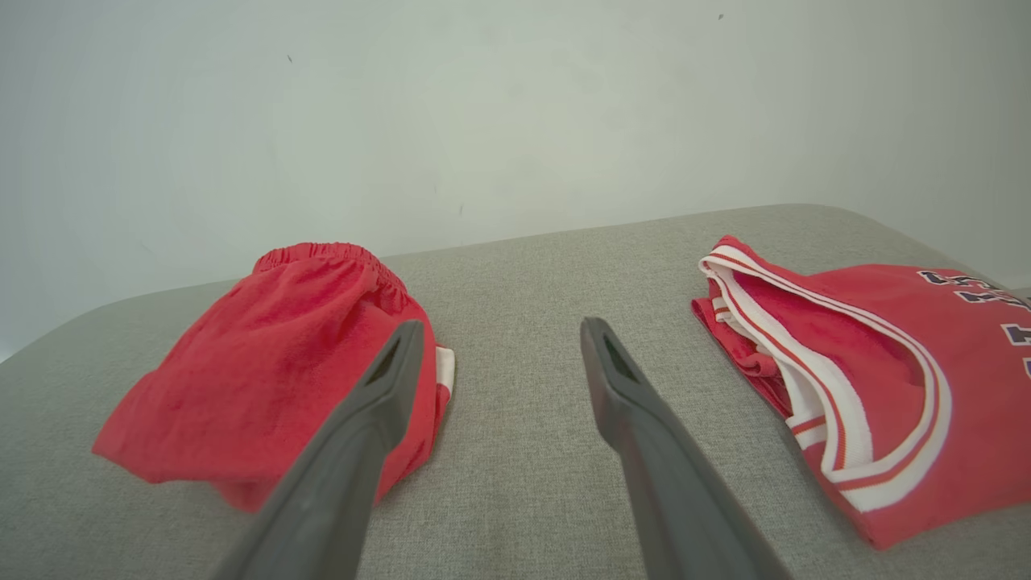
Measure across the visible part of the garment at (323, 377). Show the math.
True size ≈ 14.5 cm
Opposite edges: (215, 486), (407, 294)
Size in pixels = √((407 − 215)² + (486 − 294)²) = 272 px
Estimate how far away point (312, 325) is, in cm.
19.3
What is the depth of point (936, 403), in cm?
16.4
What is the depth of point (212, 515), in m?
0.20
